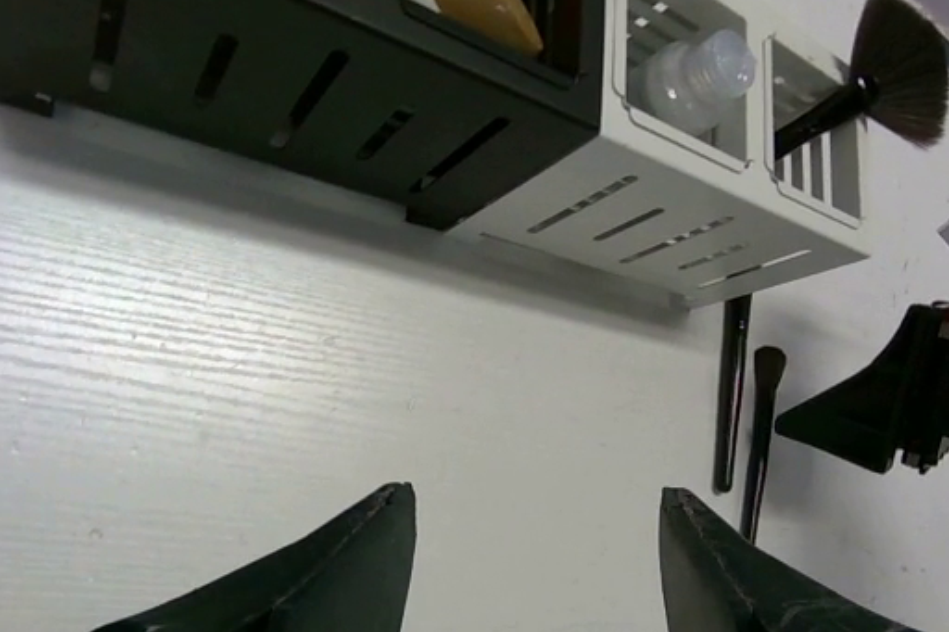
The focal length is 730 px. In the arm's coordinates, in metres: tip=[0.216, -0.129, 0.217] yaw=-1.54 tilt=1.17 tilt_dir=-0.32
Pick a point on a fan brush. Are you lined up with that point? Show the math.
Fan brush: pixel (872, 101)
Where the gripper would land if lowered straight down: (244, 517)
Gap right in the image ≈ 0.255 m
Gap up in the image ≈ 0.217 m
Image right, in the arm's axes = (cos(yaw), sin(yaw)) = (cos(-1.54), sin(-1.54)) = (0.031, -1.000)
Image up, in the arm's axes = (-sin(yaw), cos(yaw)) = (1.000, 0.031)
Move = gap right × image right + gap up × image up = 0.255 × (0.031, -1.000) + 0.217 × (1.000, 0.031) = (0.225, -0.248) m
New position = tip + move = (0.216, -0.129) + (0.225, -0.248) = (0.441, -0.377) m
Distance to move = √(0.225² + (-0.248)²) = 0.335 m
Lined up (within 0.02 m)? 0.335 ≥ 0.02, so no
